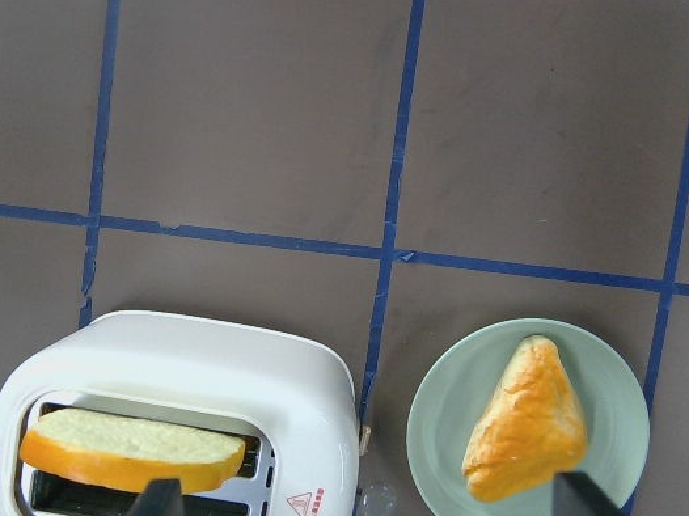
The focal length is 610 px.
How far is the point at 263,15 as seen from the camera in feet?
1.60

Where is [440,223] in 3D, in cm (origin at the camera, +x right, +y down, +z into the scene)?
(8.0, -2.9, 51.0)

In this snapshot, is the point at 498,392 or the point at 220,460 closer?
the point at 220,460

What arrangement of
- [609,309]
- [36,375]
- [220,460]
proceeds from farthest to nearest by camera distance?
[609,309] > [36,375] > [220,460]

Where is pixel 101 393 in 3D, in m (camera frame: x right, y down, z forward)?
(-0.141, 0.079, 0.345)

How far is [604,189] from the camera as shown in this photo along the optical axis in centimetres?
51.2

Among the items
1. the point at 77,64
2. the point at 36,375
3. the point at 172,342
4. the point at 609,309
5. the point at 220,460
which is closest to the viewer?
the point at 220,460

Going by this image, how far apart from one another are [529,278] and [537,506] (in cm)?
19.6

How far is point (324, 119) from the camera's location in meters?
0.50

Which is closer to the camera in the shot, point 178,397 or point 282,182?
point 178,397

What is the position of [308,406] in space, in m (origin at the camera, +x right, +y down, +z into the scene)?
(-0.021, 0.088, 0.358)

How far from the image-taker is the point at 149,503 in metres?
0.13

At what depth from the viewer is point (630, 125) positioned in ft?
1.67

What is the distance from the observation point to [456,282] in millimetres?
514

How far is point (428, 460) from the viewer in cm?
51.4

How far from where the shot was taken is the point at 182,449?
0.993 feet

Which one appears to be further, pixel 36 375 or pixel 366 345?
pixel 366 345

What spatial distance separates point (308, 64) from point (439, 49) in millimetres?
107

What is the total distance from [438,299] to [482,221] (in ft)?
0.24

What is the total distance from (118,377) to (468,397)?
0.967 ft

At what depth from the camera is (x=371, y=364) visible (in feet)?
1.70

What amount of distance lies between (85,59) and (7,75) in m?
0.07

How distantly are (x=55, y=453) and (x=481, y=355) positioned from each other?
0.34 meters
